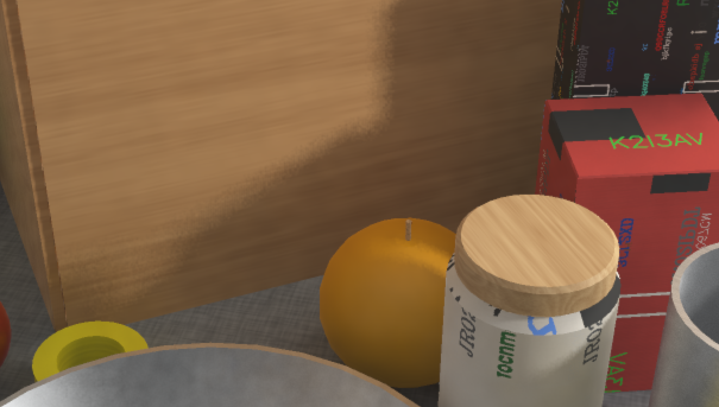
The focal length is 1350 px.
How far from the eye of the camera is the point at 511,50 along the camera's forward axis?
2.226ft

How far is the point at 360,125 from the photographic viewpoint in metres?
0.667

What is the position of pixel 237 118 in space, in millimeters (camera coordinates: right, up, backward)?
(-58, 40, -636)

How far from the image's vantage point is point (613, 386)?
2.092 ft

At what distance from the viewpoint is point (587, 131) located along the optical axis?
59.3 cm

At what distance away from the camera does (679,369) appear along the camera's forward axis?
0.520 metres

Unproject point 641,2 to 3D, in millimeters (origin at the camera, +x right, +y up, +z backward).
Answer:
(124, 89, -594)

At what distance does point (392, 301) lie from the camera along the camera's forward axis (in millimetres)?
596

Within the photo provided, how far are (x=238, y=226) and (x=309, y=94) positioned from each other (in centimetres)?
7.8

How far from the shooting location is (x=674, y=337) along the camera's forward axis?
52.0 centimetres

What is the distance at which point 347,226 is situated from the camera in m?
0.700

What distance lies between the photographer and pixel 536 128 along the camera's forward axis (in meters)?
0.714

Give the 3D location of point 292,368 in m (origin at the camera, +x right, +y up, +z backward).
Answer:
(-0.029, -0.073, -0.594)
